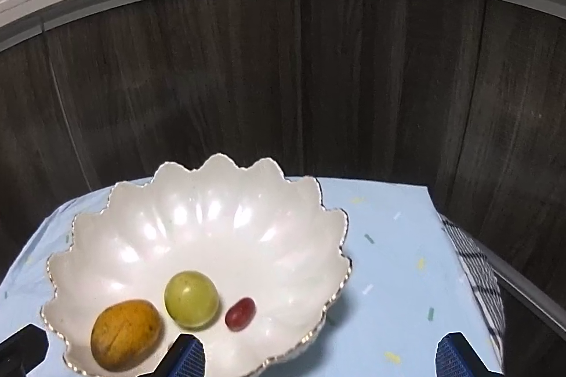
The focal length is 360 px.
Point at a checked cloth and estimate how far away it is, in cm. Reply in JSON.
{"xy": [480, 276], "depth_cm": 34.3}
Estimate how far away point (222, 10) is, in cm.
48.3
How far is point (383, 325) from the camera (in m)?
0.304
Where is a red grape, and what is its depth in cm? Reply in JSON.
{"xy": [239, 313], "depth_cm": 29.3}
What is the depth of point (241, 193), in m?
0.387
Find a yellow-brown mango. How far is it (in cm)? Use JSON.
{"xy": [124, 334], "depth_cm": 24.5}
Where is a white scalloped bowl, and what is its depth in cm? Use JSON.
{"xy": [222, 211], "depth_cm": 38.9}
